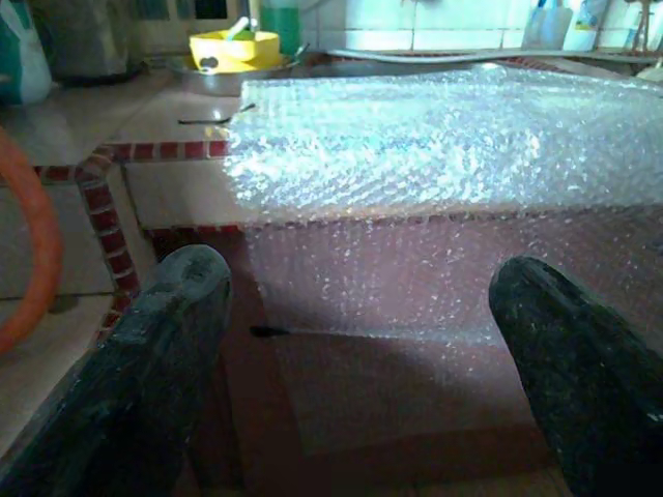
The camera is separated from point [34, 350] by 12 inches.
Point [549, 185] has a depth from the camera of 14 inches.
Relative to the camera, point [406, 129] sits at a depth of 14 inches.
The estimated distance from point [164, 334] to point [577, 324] is 3 inches.
